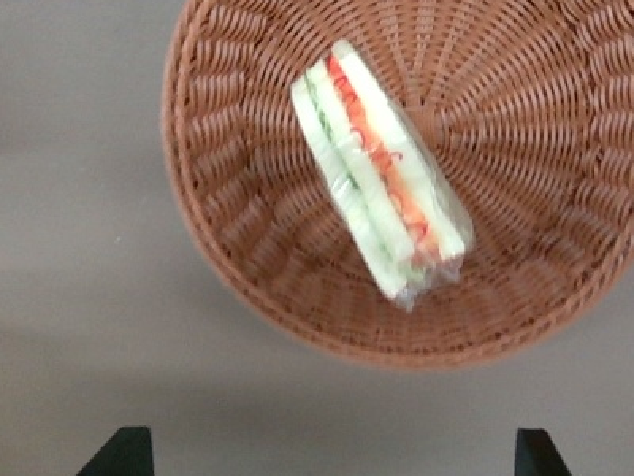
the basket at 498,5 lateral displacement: 8.0 cm right
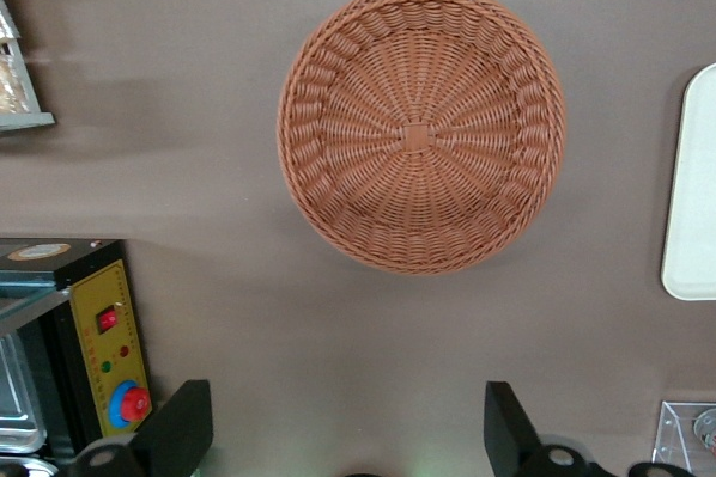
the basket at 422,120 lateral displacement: 5.3 cm right
